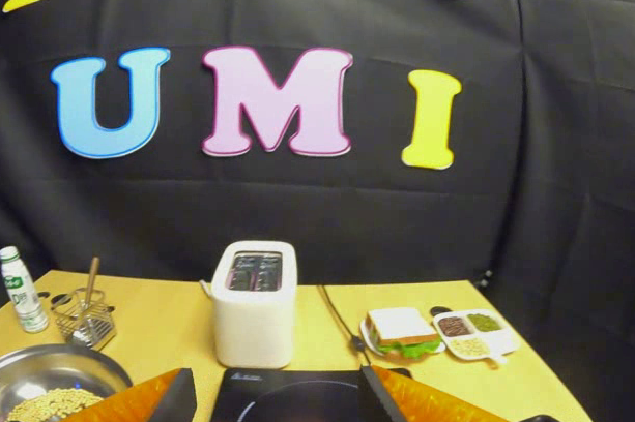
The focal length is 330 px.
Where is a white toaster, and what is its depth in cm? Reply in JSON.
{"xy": [254, 301], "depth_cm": 45.0}
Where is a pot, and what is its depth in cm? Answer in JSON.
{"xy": [25, 368], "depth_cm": 36.5}
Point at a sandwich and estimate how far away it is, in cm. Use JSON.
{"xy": [400, 330], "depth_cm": 52.3}
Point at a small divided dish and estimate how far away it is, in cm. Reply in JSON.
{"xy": [473, 333], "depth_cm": 51.9}
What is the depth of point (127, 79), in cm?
73.4
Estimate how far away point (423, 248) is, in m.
0.930
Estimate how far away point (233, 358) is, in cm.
49.4
